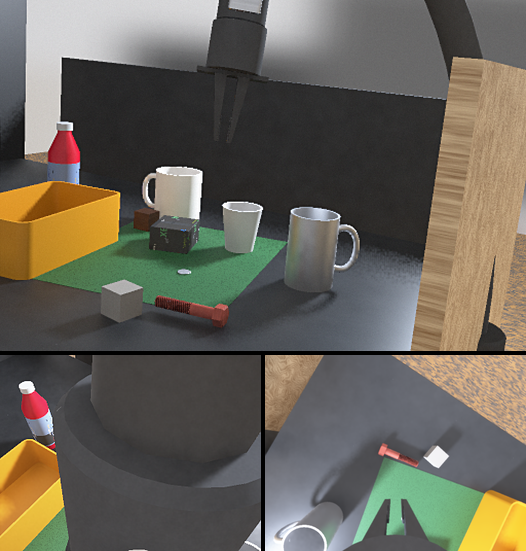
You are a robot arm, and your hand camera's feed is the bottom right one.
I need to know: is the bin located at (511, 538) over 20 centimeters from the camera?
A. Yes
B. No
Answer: A.
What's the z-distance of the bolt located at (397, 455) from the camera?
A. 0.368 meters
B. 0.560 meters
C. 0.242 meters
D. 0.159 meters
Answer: A.
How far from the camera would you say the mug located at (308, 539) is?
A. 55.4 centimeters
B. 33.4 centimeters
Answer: B.
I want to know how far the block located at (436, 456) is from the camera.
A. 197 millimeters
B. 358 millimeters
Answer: B.
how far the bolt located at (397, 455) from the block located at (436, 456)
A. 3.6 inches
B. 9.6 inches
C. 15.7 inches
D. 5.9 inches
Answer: A.
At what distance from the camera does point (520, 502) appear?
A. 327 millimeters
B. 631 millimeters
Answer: A.
